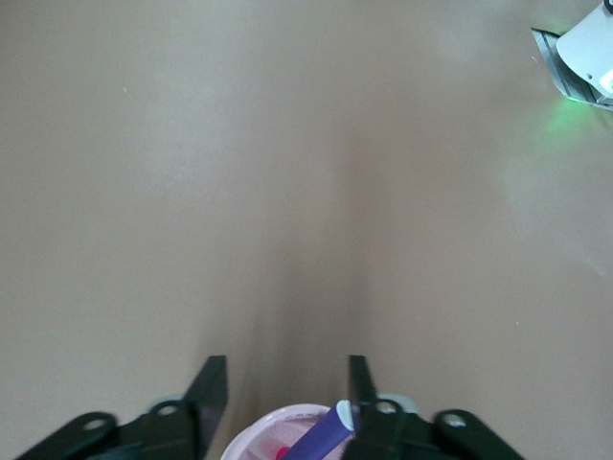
Does this frame include the dark purple pen?
Yes.
Say the depth of the surface at 430,252. Answer in centimetres.
38
Tell me which of the surface at 534,151 and the surface at 562,285 is more distant from the lens.
surface at 534,151
